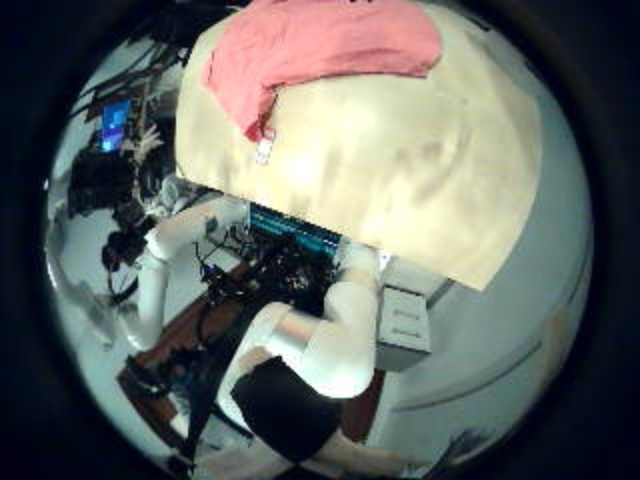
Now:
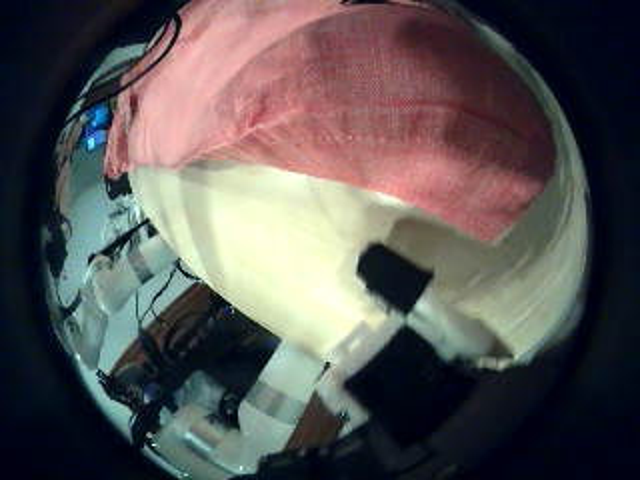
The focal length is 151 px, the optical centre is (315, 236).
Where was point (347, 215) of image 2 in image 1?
[394, 130]
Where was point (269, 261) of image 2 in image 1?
[363, 156]
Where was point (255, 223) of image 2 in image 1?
[360, 139]
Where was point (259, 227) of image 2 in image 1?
[361, 140]
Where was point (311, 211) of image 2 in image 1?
[383, 130]
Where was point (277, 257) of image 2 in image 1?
[368, 152]
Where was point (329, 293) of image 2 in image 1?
[390, 164]
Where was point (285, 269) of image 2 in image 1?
[371, 157]
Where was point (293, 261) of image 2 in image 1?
[375, 152]
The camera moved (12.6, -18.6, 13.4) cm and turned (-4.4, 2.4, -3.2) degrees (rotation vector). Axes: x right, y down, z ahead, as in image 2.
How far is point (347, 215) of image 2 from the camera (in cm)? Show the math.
Match in image 1: (394, 130)
Lens distortion: too large to triangulate
Depth by eye ≈ 7.3 cm
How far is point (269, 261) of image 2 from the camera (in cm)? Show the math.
Match in image 1: (363, 156)
Lens distortion: too large to triangulate
Depth by eye ≈ 11.7 cm
